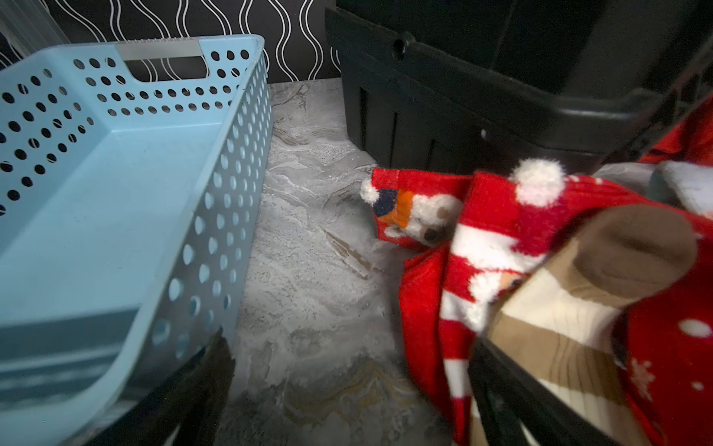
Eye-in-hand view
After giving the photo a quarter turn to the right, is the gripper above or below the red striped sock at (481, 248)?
above
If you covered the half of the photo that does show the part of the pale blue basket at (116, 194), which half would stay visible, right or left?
right
